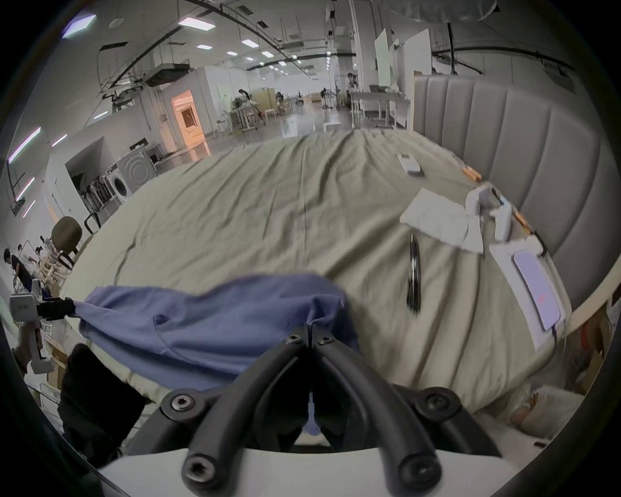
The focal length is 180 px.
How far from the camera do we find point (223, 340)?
174mm

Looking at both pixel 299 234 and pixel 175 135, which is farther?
pixel 175 135

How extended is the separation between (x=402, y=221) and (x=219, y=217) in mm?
396

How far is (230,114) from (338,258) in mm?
7212

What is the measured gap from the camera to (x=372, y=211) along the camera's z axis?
0.34 metres

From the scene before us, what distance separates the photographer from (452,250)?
24.7cm

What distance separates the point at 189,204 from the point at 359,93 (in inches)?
127.33

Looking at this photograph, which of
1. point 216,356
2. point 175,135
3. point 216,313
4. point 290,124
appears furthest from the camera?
point 175,135

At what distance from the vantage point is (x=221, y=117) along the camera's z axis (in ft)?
16.64

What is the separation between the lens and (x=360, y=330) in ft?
0.64

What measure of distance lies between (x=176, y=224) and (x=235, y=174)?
27.3 cm

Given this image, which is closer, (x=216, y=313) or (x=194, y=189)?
(x=216, y=313)

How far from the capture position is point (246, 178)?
53.4 cm

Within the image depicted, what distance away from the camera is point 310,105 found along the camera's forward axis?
5655mm

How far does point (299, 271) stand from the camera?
26.6 centimetres

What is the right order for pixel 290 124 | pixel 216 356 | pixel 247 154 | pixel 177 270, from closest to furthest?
pixel 216 356 → pixel 177 270 → pixel 247 154 → pixel 290 124

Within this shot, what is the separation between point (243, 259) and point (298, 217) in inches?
5.23

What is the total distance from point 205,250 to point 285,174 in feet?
1.03

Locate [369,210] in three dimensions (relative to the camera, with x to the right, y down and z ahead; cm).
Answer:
(11.6, -7.6, 34.5)

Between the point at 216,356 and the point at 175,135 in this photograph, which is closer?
the point at 216,356

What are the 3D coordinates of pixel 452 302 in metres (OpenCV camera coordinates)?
(0.192, 0.073, 0.193)

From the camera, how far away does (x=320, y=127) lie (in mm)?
3275

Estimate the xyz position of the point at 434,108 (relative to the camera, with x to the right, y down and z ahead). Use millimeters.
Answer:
(556, -628, 535)
